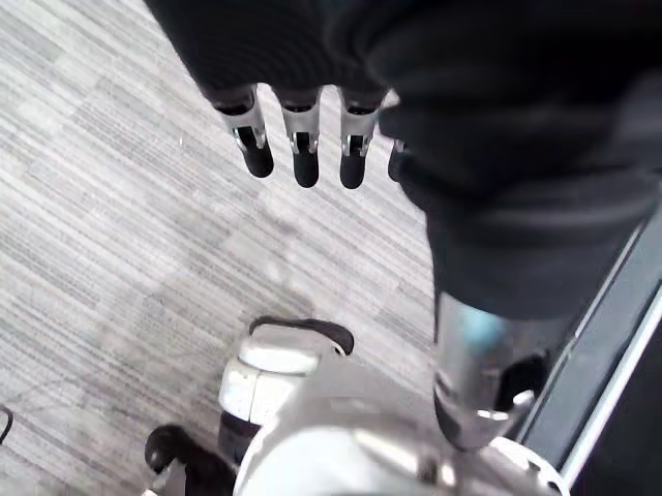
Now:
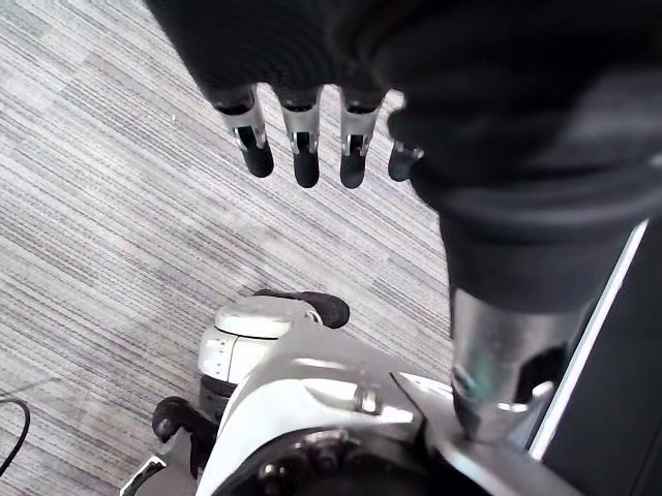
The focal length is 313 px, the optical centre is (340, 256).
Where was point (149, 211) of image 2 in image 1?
[152, 234]
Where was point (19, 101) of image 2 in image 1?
[31, 125]
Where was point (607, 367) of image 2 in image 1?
[634, 418]
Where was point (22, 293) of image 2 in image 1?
[26, 313]
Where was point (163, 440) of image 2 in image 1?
[156, 471]
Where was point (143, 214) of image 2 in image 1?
[146, 237]
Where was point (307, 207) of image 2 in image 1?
[313, 231]
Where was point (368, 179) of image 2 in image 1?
[376, 200]
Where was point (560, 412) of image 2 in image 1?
[578, 467]
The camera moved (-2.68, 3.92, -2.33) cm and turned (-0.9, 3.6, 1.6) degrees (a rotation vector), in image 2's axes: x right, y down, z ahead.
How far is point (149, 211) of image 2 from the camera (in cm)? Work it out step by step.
Match in image 1: (152, 234)
Lens distortion: small
Without the rotation = (152, 234) rotated by (0.9, -3.6, -1.6) degrees = (123, 234)
Disparity in x = 123 - 149 = -26 px
Pixels from centre = 123 - 340 = -217 px
Depth = (focal length * move right - pixels from centre * move ahead) / disparity = (313 * (-2.68) - (-217) * (-2.33)) / (-26) = (-838.84 - 505.61) / (-26) = -1344.45 / (-26) = 51.7 cm
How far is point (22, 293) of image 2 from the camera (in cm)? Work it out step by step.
Match in image 1: (26, 313)
Lens distortion: small
Without the rotation = (26, 313) rotated by (0.9, -3.6, -1.6) degrees = (-13, 321)
Disparity in x = -13 - 22 = -35 px
Pixels from centre = -13 - 340 = -353 px
Depth = (focal length * move right - pixels from centre * move ahead) / disparity = (313 * (-2.68) - (-353) * (-2.33)) / (-35) = (-838.84 - 822.49) / (-35) = -1661.33 / (-35) = 47.5 cm
